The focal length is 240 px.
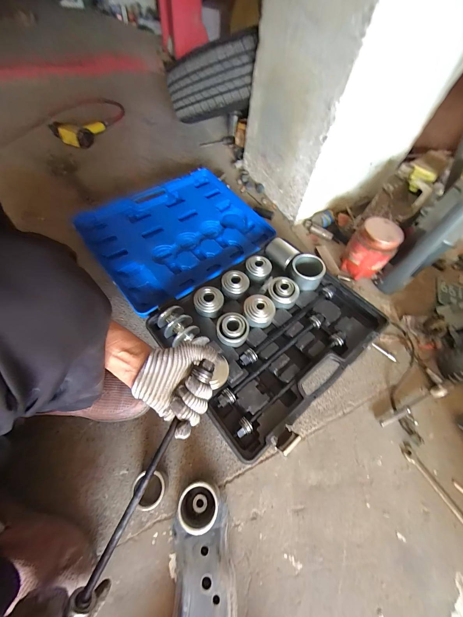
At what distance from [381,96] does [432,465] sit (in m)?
0.915

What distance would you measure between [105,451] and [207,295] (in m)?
0.399

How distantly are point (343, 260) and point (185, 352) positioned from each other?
608 mm

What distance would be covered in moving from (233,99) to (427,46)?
522 mm

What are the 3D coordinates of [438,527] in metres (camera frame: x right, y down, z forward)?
(0.398, 0.422, 0.467)

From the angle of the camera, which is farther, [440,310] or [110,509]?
[440,310]

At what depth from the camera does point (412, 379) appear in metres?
0.607

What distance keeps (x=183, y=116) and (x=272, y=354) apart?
0.983m

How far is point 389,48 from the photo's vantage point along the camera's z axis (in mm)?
562

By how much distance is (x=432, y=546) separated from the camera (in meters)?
0.452

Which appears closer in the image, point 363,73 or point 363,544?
point 363,544

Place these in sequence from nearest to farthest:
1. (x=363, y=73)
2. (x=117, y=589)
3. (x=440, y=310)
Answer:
(x=117, y=589)
(x=363, y=73)
(x=440, y=310)

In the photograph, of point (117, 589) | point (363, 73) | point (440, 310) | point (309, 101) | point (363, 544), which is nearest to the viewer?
point (117, 589)

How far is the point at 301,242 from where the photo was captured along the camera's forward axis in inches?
34.06

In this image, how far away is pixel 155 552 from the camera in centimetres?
42.3

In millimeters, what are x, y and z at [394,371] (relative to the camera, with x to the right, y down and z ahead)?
(416, 161, 618)

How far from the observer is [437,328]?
2.159 feet

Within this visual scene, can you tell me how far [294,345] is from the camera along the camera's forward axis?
605 millimetres

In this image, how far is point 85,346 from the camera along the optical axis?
206mm

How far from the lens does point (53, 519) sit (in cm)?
42.3

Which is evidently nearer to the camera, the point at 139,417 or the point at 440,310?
the point at 139,417

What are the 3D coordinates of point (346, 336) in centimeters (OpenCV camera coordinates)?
(28.8, 7.0, 60.8)

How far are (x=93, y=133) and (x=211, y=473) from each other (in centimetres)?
129.8
